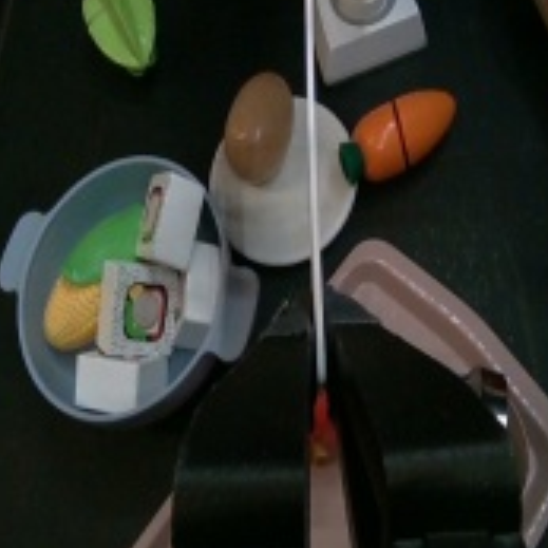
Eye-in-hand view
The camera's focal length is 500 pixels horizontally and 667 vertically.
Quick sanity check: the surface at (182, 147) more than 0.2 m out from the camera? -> Yep
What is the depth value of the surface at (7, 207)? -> 40.6 cm
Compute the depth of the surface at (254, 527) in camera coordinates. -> 7.2 cm
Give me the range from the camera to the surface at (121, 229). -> 31.4 cm
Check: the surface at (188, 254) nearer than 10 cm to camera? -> Nope
